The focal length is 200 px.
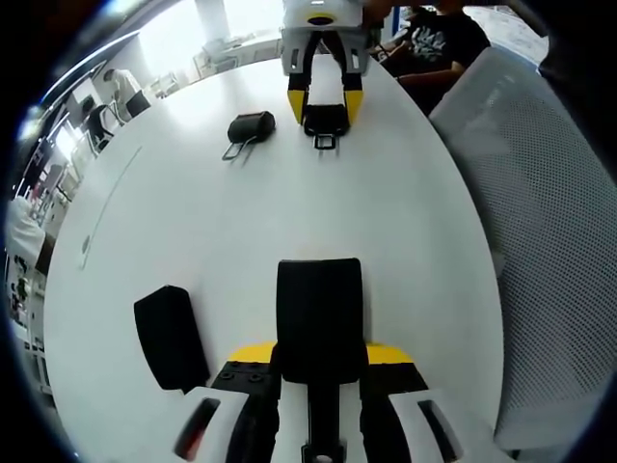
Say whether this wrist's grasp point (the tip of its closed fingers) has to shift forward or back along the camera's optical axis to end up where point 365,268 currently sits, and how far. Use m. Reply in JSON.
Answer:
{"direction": "forward", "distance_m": 0.035}

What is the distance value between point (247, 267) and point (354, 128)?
0.673 ft

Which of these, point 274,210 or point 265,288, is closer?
point 265,288

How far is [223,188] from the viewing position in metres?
0.20

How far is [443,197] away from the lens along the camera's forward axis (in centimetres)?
17.4

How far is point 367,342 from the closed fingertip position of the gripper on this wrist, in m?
0.04

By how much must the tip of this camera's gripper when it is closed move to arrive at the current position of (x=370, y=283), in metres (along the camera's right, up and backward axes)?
(0.038, 0.031, -0.030)

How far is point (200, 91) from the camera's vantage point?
38.8cm

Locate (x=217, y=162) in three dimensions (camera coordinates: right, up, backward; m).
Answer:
(-0.120, 0.102, -0.216)

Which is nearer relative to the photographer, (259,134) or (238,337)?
(238,337)

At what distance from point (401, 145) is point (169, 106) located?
0.64m

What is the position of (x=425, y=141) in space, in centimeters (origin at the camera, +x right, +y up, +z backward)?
(14.3, 13.5, -21.1)

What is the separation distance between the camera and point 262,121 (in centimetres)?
21.0

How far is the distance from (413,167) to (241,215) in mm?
183

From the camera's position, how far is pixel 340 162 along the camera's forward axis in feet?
0.65

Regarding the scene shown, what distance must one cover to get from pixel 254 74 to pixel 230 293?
53.6cm

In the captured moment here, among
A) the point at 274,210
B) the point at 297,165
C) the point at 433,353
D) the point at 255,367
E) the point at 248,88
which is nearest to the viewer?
the point at 255,367

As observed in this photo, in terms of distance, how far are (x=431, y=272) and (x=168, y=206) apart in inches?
11.08

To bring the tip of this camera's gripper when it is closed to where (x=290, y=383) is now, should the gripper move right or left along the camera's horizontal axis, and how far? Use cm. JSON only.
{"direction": "left", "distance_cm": 2.0}

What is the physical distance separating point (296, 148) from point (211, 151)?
0.12 meters

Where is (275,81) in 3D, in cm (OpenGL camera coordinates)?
(-8.4, 34.9, -32.7)

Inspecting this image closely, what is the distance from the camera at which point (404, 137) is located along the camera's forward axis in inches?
8.45

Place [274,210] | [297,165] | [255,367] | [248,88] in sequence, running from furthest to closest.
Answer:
1. [248,88]
2. [297,165]
3. [274,210]
4. [255,367]

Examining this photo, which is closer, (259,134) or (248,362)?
(248,362)

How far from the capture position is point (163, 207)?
0.20m

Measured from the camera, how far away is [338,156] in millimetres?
202

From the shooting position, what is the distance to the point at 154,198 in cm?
20.6
